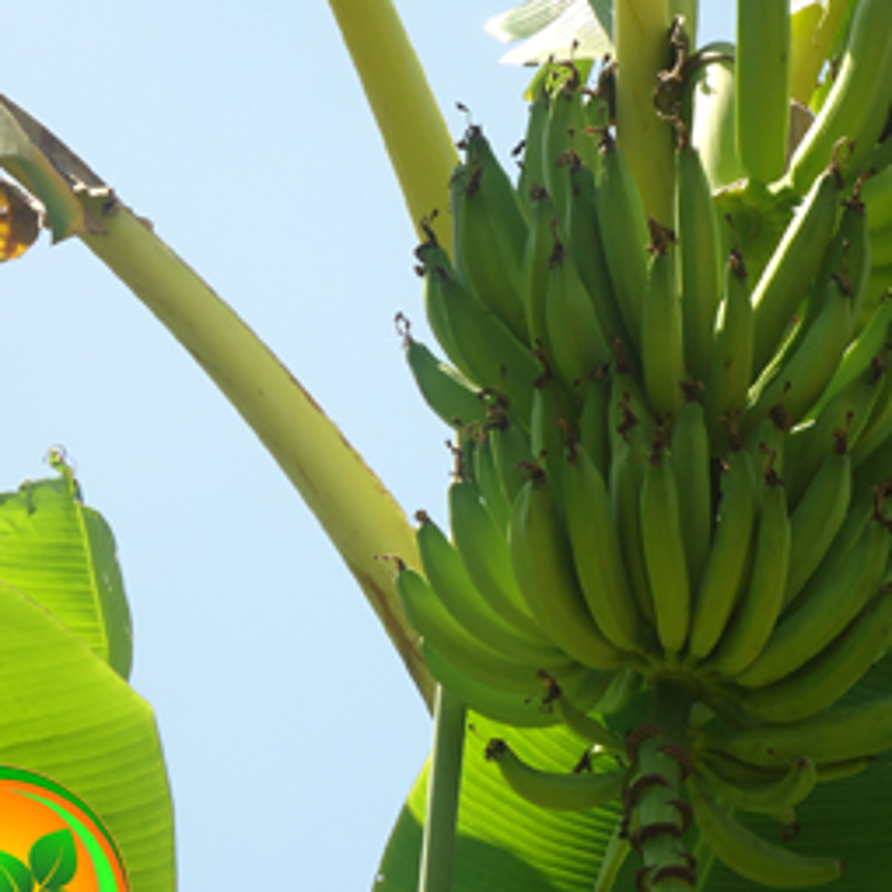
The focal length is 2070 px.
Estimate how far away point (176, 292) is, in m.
1.418
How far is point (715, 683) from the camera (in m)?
1.190
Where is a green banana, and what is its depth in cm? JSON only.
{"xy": [764, 54], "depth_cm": 128.9}
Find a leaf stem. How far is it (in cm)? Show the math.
Location: (274, 418)
Opposite edges: (117, 208), (432, 694)
Size in pixels = √((432 - 117)² + (694 - 208)²) = 579 px
Real size ≈ 38.9 cm
Distance = focal length × real size / size in pixels = 2070 × 38.9 / 579 = 139.1 cm
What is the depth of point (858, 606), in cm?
116.6
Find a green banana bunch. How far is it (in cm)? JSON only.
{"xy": [704, 442], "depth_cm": 115.6}
